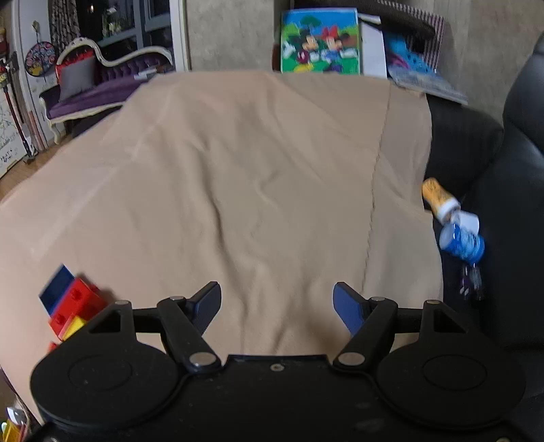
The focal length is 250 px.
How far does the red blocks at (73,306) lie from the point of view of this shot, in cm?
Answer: 19.5 cm.
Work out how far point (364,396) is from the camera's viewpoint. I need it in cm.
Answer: 4.3 cm.
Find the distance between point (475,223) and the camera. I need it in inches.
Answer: 13.2 in.
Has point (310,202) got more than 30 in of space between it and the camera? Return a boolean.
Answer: False
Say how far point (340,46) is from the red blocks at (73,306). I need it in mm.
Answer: 824 mm.
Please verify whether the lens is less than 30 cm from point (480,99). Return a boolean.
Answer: False
